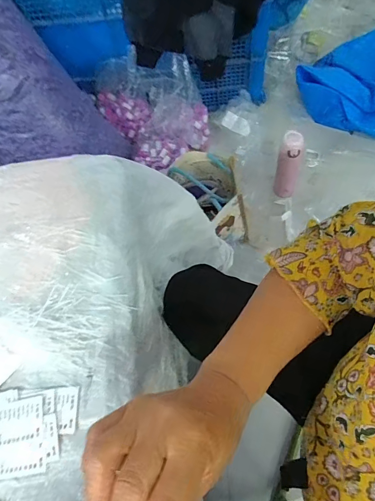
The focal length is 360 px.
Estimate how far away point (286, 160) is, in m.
0.994
